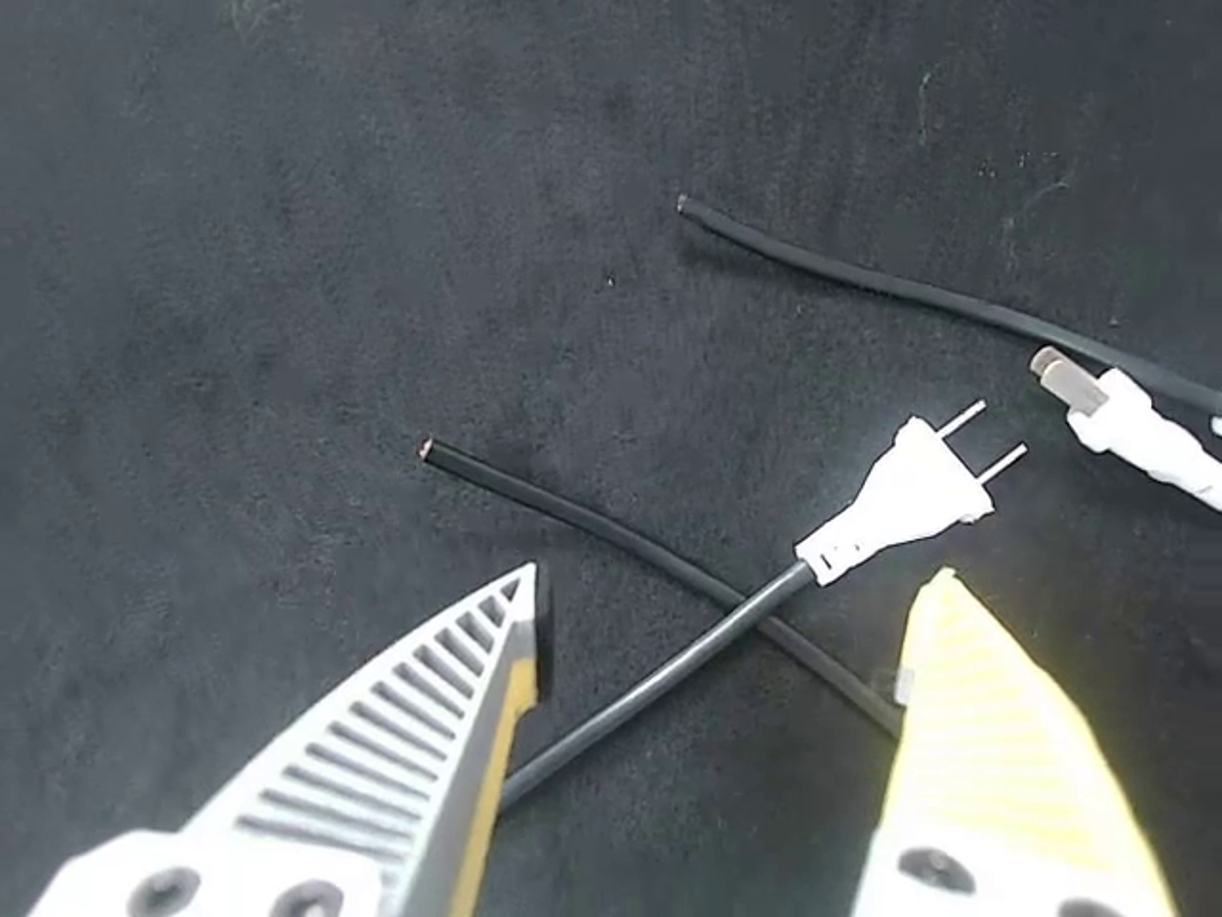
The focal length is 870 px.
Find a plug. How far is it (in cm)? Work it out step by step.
Location: (1114, 419)
Endpoints: (1041, 350), (1210, 507)
Span in pixels = sqrt((1210 - 1041)^2 + (507 - 350)^2) = 231 px
True span ≈ 4.8 cm
Distance = focal length * true span / span in pixels = 870 * 4.8 / 231 = 18.1 cm
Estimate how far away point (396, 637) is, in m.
0.188
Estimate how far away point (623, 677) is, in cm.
18.3
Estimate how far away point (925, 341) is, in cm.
19.8
